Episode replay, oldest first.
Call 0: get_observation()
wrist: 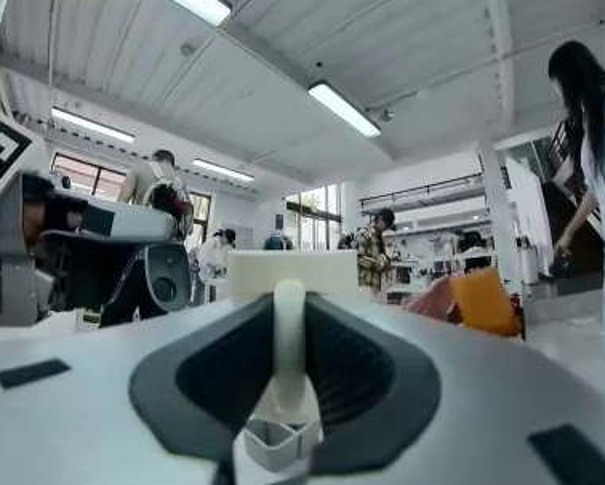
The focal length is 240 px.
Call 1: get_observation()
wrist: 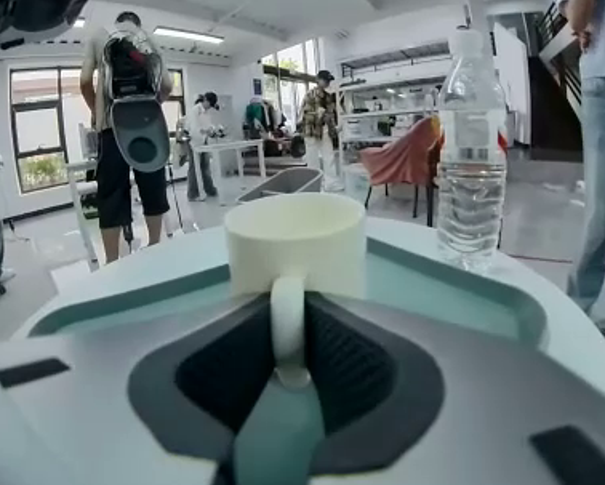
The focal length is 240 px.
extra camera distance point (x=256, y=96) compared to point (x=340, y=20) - 7.7 ft
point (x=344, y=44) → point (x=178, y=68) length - 16.2 ft
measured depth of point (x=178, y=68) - 13.0 ft
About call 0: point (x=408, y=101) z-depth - 8.5 ft
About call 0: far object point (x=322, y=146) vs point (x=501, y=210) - point (x=322, y=146)
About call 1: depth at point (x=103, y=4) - 4.7 ft
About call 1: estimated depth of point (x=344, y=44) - 18.3 ft
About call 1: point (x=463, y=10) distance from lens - 15.2 ft
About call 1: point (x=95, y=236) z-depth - 7.8 ft
